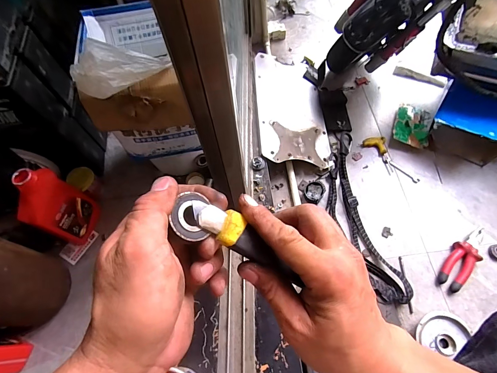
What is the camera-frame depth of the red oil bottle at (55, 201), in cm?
62.0
